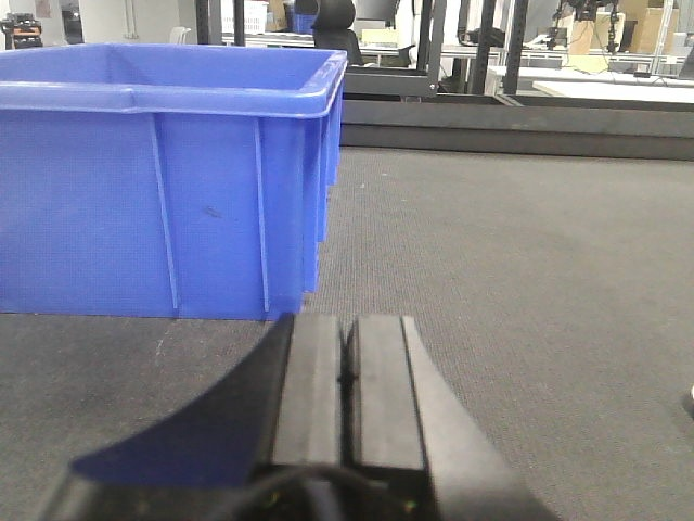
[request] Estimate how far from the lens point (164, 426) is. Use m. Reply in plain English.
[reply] The range from the camera to point (164, 426) is 0.076 m.
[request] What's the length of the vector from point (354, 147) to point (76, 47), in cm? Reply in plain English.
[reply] Measured in 3D, the distance from point (354, 147) to point (76, 47) is 48.2 cm.
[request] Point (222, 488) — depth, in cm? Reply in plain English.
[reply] The depth of point (222, 488) is 6.3 cm.
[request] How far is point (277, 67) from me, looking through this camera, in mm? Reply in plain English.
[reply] Point (277, 67) appears at a camera distance of 735 mm.
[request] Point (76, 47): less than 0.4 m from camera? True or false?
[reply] false
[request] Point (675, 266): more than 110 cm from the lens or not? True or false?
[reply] false
